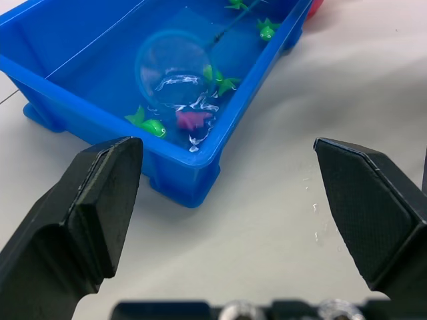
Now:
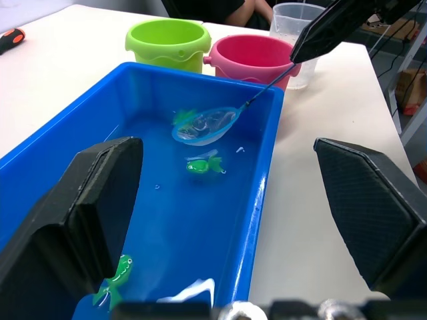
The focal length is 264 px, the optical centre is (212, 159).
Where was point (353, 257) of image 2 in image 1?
on the gripper
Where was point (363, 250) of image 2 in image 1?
on the gripper
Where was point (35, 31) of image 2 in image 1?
out of view
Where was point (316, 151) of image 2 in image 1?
on the gripper
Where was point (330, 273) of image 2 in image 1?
hidden
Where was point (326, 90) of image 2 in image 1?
out of view
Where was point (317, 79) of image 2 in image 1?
out of view
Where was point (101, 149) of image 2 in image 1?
on the gripper
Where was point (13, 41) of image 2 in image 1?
out of view
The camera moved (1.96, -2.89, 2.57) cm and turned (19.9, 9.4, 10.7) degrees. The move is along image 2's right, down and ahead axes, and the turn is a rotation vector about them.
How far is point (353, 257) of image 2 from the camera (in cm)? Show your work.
Match in image 1: it moves with the camera, so can't triangulate
Estimated depth: about 7.5 cm
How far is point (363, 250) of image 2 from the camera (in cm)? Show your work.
Match in image 1: it moves with the camera, so can't triangulate
Estimated depth: about 7.0 cm
